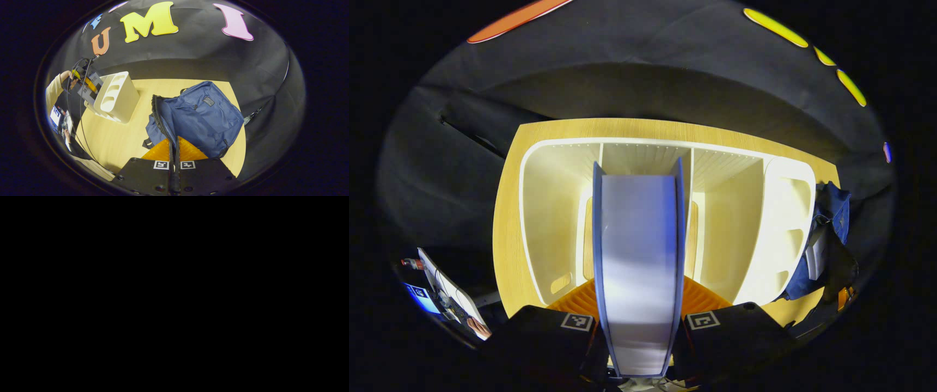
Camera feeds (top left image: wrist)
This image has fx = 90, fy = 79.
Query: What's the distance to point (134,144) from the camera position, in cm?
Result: Estimated at 34.8 cm.
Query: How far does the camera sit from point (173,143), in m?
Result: Approximately 0.117 m.
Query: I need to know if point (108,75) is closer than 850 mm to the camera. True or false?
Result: true
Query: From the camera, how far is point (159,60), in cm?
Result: The depth is 46.0 cm.
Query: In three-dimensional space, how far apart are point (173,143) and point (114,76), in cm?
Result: ~53.1 cm
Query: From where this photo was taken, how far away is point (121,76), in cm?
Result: Looks like 38.3 cm.
